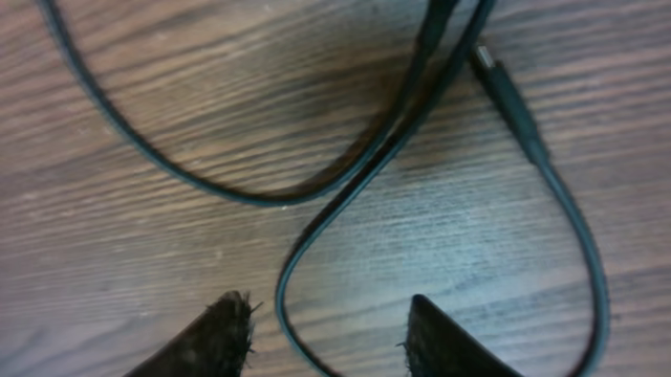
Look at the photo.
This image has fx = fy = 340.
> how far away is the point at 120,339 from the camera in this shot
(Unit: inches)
about 7.7 in
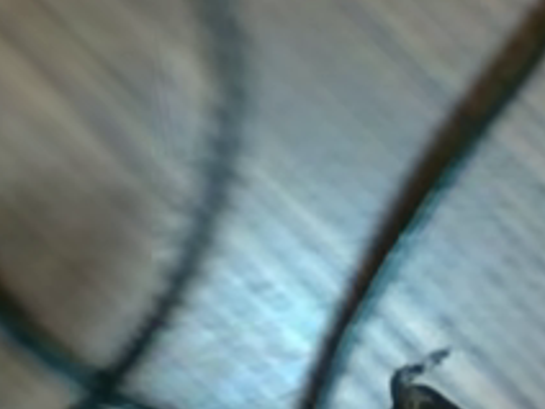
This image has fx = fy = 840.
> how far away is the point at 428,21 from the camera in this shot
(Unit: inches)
about 7.4 in
